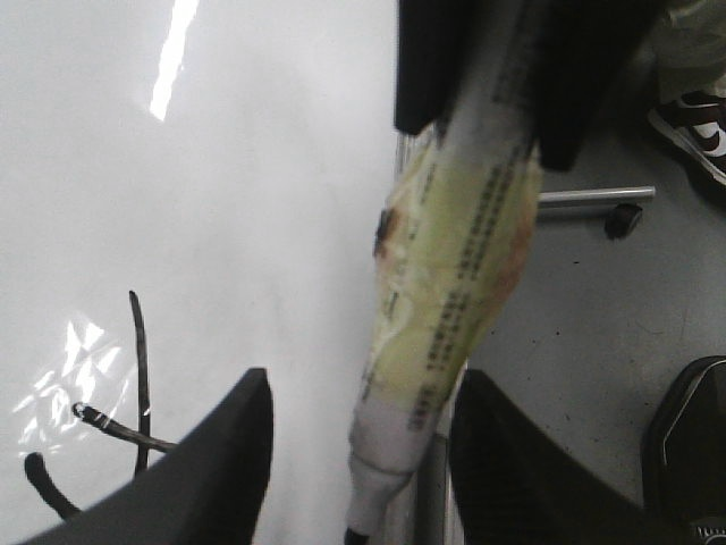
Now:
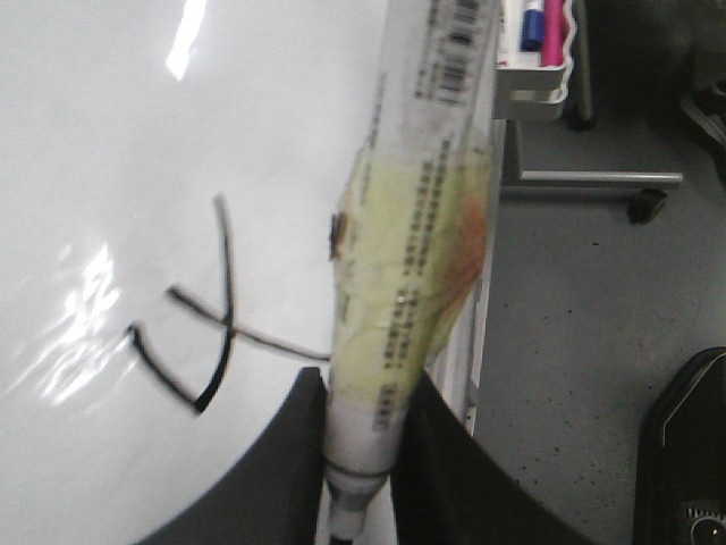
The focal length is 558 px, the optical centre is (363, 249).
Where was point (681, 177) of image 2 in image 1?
[654, 190]
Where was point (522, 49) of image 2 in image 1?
hidden
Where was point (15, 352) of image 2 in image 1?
out of view
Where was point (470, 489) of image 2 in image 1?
on the gripper
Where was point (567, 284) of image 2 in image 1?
[553, 305]
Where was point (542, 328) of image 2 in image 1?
[532, 352]
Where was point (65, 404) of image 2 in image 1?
out of view
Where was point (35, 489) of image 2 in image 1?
out of view
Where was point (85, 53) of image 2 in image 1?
out of view
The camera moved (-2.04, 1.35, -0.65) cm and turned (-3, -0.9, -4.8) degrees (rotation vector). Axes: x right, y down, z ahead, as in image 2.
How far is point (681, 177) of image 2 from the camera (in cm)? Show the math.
Same point in image 1: (654, 190)
Lens distortion: small
Corrected for the turn = (654, 190) rotated by (3, 0.9, 4.8) degrees = (672, 185)
Disparity in x = 672 − 681 = -9 px, too small to triangulate
Depth by eye ≈ 104.2 cm
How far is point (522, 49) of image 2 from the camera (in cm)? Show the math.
Same point in image 1: hidden, so can't triangulate
Depth by eye ≈ 45.3 cm
